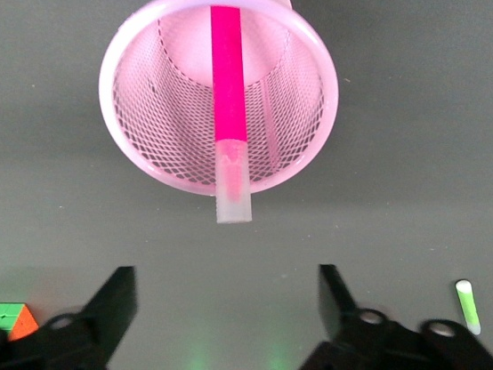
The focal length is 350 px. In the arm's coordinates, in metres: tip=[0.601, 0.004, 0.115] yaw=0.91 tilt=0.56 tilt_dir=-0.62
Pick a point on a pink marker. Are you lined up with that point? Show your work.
Pink marker: pixel (230, 125)
Where the gripper would land: (231, 143)
Gap right in the image ≈ 0.004 m
Gap up in the image ≈ 0.069 m
Image right, in the arm's axes = (cos(yaw), sin(yaw)) = (cos(0.91), sin(0.91)) = (0.614, 0.790)
Image up, in the arm's axes = (-sin(yaw), cos(yaw)) = (-0.790, 0.614)
Move = gap right · image right + gap up · image up = 0.004 · (0.614, 0.790) + 0.069 · (-0.790, 0.614) = (-0.052, 0.046) m
Goal = tip + move = (0.601, 0.004) + (-0.052, 0.046) = (0.549, 0.050) m
Length of the move = √((-0.052)² + 0.046²) = 0.069 m
Lined up (within 0.02 m)? 0.069 ≥ 0.02, so no
